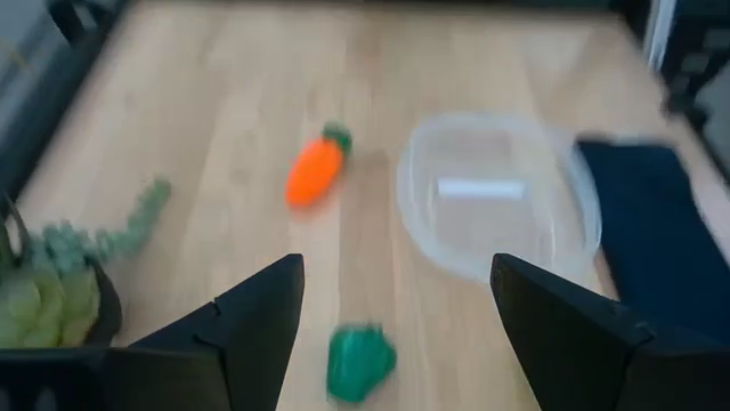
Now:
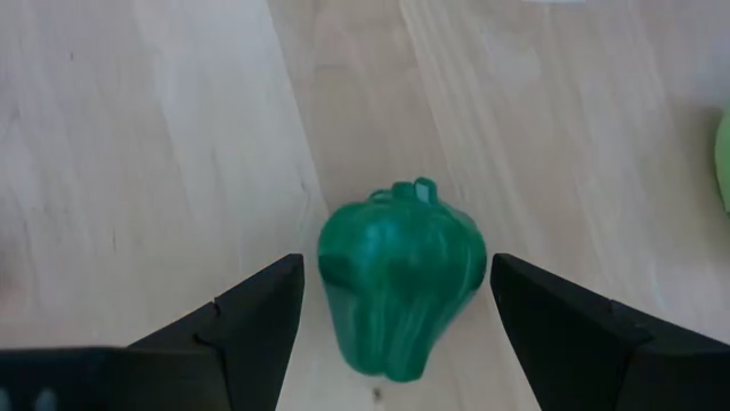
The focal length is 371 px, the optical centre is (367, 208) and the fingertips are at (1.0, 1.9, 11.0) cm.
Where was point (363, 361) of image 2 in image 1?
[334, 387]
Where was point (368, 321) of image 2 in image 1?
[340, 371]
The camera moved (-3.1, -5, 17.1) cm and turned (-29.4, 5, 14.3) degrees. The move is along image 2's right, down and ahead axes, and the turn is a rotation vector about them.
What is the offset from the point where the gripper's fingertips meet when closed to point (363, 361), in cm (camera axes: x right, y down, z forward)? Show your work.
In image 1: (334, 387)
Lens distortion: small
Without the rotation = (334, 387) rotated by (29.4, -5, -14.3) degrees = (324, 193)
Disparity in y = 193 - 361 = -168 px
Pixels from centre = 193 - 208 = -15 px
Depth = (focal length * move down - pixels from centre * move ahead) / disparity = (371 * (-5) - (-15) * 17.1) / (-168) = (-1855 - (-256.5)) / (-168) = -1598.5 / (-168) = 9.5 cm
Right of the camera = (x - centre x) * depth / focal length = (363 - 367) * 9.5 / 371 = -0.1 cm
Down from the camera = (y - centre y) * depth / focal length = (361 - 208) * 9.5 / 371 = 3.9 cm
Offset = (right, down, depth) - fingertips = (-0.1, 3.9, 9.5) - (1.0, 1.9, 11.0) = (-1.1, 2.0, -1.5) cm
Would the fingertips close on that exact spot? maybe
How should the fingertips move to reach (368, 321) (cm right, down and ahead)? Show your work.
In image 1: (340, 371)
Lens distortion: small
Without the rotation = (340, 371) rotated by (29.4, -5, -14.3) degrees = (326, 179)
Disparity in y = 179 - 321 = -142 px
Pixels from centre = 179 - 208 = -29 px
Depth = (focal length * move down - pixels from centre * move ahead) / disparity = (371 * (-5) - (-29) * 17.1) / (-142) = (-1855 - (-495.9)) / (-142) = -1359.1 / (-142) = 9.6 cm
Right of the camera = (x - centre x) * depth / focal length = (368 - 367) * 9.6 / 371 = 0.0 cm
Down from the camera = (y - centre y) * depth / focal length = (321 - 208) * 9.6 / 371 = 2.9 cm
Offset = (right, down, depth) - fingertips = (0.0, 2.9, 9.6) - (1.0, 1.9, 11.0) = (-1.0, 1.0, -1.4) cm
Would the fingertips close on that exact spot? yes
